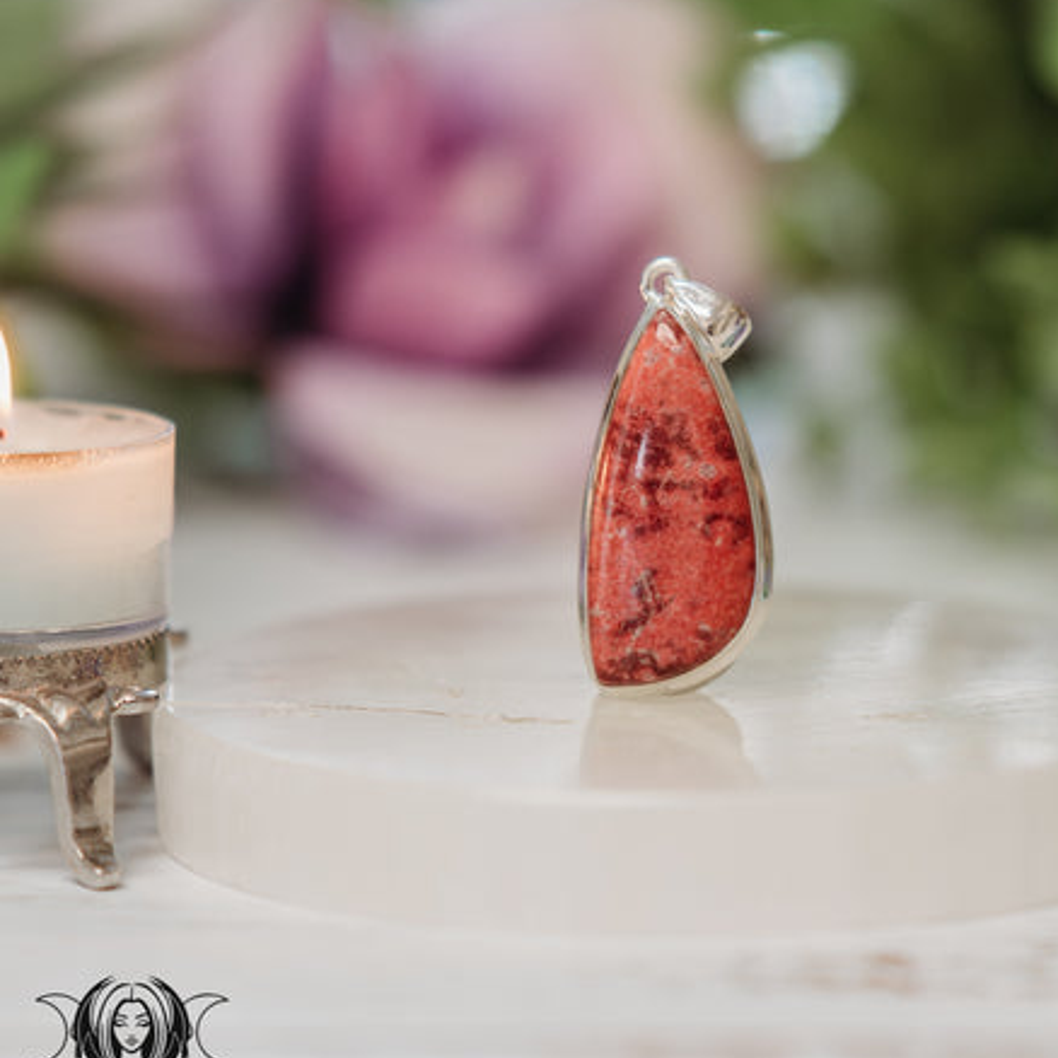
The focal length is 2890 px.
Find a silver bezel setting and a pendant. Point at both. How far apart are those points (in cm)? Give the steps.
Silver bezel setting: at (759, 515), depth ≈ 28.1 cm
Pendant: at (672, 501), depth ≈ 28.0 cm
Gap in the image plane ≈ 0.9 cm
Depth gap = 28.1 - 28.0 = 0.1 cm
Total distance = sqrt(gap in the image plane^2 + depth gap^2) = sqrt(0.9^2 + 0.1^2) = 0.9 cm
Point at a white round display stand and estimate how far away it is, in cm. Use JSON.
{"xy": [679, 781], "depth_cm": 25.8}
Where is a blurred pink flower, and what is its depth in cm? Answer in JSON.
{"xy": [416, 221], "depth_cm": 41.6}
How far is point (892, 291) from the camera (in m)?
0.450
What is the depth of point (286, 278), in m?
0.425
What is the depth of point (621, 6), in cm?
42.8
